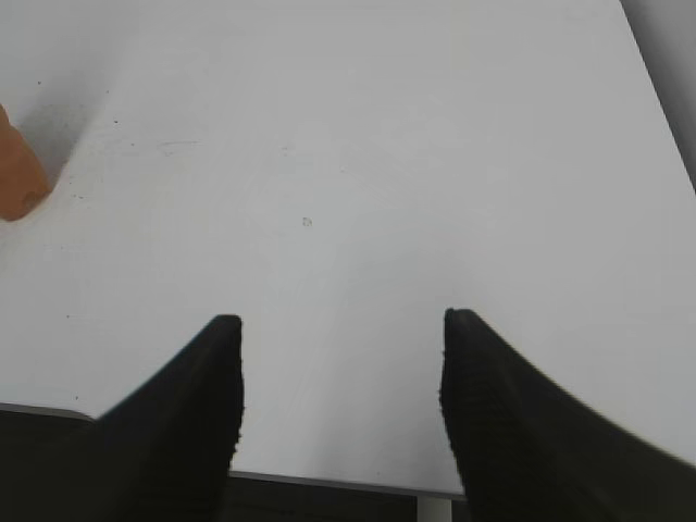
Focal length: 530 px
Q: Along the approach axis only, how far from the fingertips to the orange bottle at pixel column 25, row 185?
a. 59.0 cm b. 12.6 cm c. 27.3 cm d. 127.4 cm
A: c
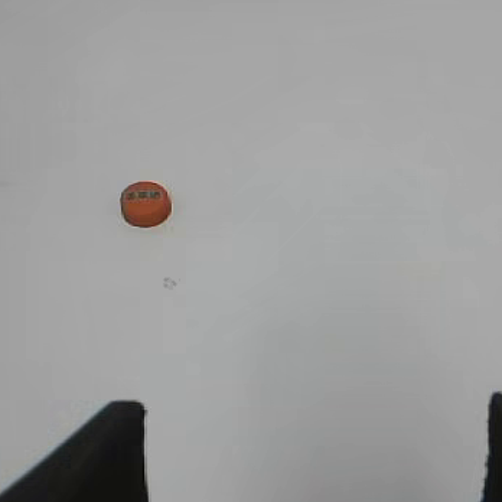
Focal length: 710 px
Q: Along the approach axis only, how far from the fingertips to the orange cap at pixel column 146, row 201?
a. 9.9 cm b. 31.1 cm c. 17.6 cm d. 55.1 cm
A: b
